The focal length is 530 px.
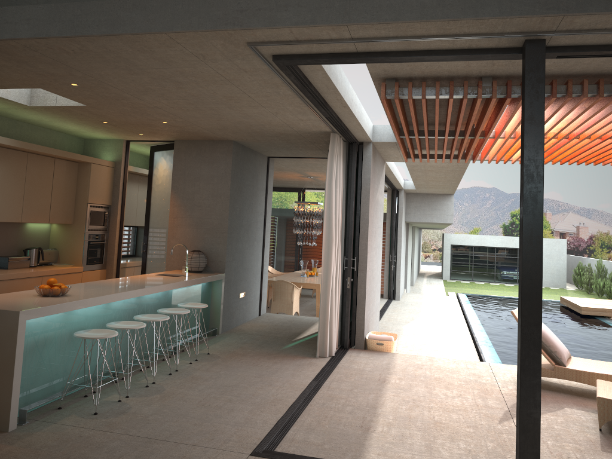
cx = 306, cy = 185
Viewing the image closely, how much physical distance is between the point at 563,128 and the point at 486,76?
1.47 metres

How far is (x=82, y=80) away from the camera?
16.6 ft

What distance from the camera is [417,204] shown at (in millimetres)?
16944

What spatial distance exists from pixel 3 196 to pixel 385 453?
5.56 m

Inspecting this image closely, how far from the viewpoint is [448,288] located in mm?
26011

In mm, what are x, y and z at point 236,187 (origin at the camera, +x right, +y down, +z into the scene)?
(-1108, 44, 8404)

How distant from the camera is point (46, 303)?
450 centimetres

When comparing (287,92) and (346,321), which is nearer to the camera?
(287,92)

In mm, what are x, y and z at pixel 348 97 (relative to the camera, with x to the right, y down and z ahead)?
(440, -912, 5510)

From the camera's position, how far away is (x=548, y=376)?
5866 mm

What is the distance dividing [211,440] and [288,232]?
13.2 metres

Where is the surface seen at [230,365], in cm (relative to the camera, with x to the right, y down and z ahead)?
(-89, 211, 619)

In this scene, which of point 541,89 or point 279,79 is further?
point 279,79

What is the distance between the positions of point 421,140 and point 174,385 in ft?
14.7

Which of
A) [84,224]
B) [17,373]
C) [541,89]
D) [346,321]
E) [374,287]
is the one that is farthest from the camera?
[374,287]

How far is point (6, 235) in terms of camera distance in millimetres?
7304

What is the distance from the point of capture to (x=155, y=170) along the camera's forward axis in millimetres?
9067

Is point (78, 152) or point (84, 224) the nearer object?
point (84, 224)

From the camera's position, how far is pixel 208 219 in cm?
819

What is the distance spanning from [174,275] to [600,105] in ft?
18.8

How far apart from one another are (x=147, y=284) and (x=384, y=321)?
679 cm

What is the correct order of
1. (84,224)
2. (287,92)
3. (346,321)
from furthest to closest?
(84,224) → (346,321) → (287,92)

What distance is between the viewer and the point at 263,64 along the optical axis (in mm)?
4274
